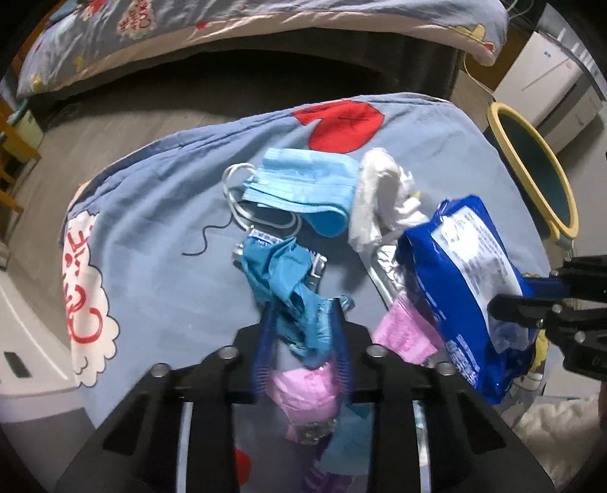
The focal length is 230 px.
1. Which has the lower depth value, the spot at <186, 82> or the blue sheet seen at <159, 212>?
the blue sheet seen at <159, 212>
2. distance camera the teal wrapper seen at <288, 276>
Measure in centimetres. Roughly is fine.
12 cm
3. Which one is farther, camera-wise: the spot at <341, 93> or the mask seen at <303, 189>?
the spot at <341, 93>
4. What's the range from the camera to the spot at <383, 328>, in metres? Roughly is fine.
0.14 m
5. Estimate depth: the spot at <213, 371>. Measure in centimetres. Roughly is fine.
7 cm
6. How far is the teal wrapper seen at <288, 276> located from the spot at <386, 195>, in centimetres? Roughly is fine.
7 cm
